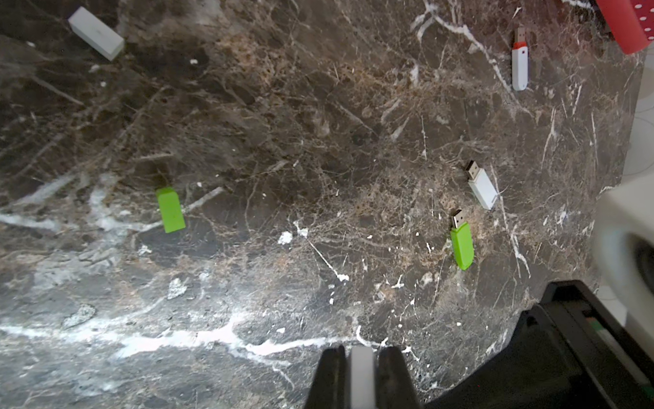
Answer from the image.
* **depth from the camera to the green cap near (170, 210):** 15.9cm
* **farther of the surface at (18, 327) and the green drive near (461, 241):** the green drive near (461, 241)
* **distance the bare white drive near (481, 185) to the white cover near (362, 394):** 26.4cm
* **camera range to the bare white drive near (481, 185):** 29.5cm
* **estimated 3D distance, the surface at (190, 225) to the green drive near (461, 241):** 22.4cm
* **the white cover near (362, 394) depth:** 7.8cm
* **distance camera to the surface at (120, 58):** 15.2cm
